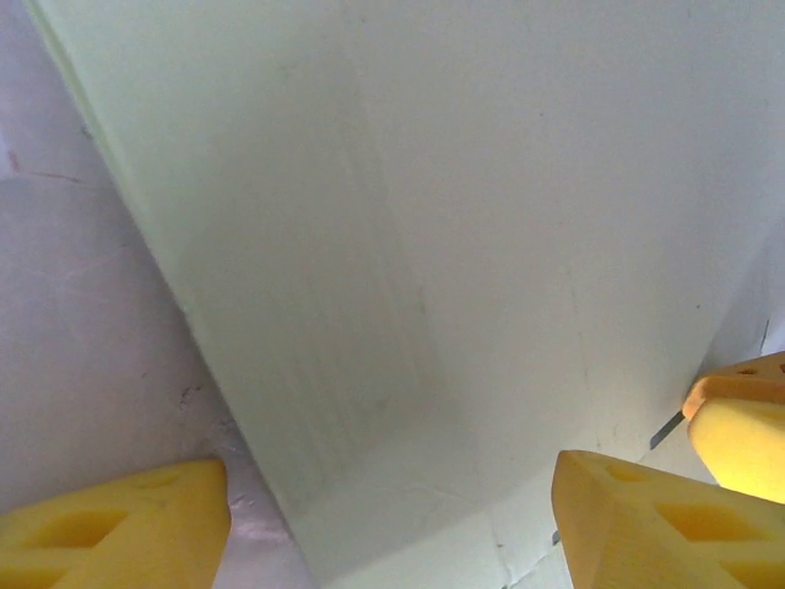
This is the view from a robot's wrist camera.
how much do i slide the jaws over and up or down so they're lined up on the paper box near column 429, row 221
right by 0.4 inches, up by 1.6 inches
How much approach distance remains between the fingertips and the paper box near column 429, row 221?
approximately 1.3 inches
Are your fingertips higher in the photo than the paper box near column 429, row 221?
no
